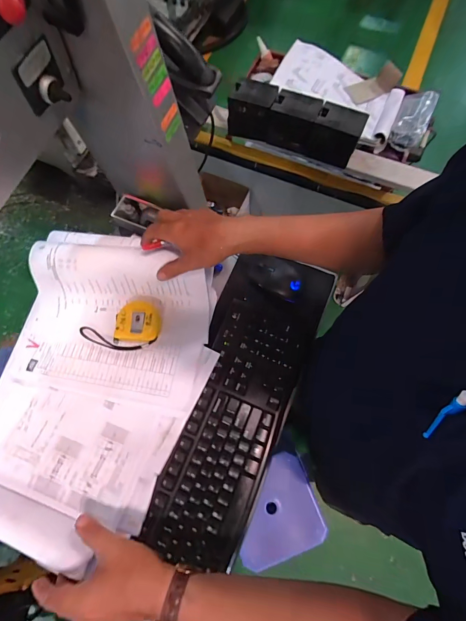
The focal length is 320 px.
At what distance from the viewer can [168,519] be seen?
448mm

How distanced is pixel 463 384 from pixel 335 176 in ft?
3.71

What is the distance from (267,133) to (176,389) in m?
0.88

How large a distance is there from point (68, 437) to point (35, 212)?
203.5cm

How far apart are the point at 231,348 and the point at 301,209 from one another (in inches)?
34.20

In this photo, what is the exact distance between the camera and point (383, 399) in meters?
0.61

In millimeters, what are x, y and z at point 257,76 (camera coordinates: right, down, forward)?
(93, -886, 1196)

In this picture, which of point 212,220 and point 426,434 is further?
point 212,220

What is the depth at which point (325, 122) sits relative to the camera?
0.93 m

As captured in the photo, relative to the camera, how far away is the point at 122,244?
524 millimetres

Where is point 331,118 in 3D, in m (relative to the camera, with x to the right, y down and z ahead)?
(0.286, -0.561, 0.921)

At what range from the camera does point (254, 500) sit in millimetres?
461

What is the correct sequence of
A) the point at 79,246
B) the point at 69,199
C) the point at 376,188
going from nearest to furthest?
the point at 79,246 → the point at 376,188 → the point at 69,199

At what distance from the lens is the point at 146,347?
52.0 cm

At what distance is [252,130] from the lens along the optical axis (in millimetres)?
1003

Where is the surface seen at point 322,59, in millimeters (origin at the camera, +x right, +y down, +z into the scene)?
(301, -843, 1061)

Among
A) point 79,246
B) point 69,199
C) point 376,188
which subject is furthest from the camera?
point 69,199

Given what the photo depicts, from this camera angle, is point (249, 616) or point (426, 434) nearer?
point (426, 434)

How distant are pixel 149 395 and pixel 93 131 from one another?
42.2 cm

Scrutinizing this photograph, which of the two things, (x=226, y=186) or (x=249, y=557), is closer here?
(x=249, y=557)

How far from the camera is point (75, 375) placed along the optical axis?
509 mm

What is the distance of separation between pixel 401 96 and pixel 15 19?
1187 millimetres

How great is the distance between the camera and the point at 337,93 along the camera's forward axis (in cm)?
110.6
